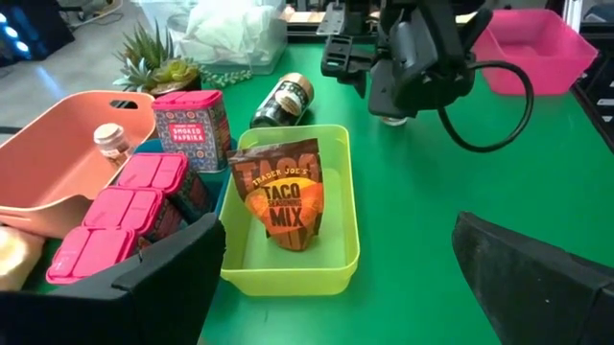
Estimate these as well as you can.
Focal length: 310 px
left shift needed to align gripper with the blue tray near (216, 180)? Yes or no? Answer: Yes
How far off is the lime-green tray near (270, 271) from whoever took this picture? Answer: Its depth is about 9.8 inches.
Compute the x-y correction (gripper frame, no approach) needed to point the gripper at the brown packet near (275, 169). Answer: The gripper should go 1.6 inches left and 1.3 inches down.
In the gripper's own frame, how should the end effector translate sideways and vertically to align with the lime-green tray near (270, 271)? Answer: Move 1.7 inches left and 4.0 inches down.
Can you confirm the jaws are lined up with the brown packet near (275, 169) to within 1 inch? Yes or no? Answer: No
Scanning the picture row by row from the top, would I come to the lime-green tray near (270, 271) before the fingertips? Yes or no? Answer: No.
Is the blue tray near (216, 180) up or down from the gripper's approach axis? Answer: To aim directly at the blue tray near (216, 180), the end effector must shift, in its own frame, down.
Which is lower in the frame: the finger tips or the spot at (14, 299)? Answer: The spot at (14, 299) is lower in the frame.
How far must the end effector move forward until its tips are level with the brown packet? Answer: Around 6.3 inches forward.
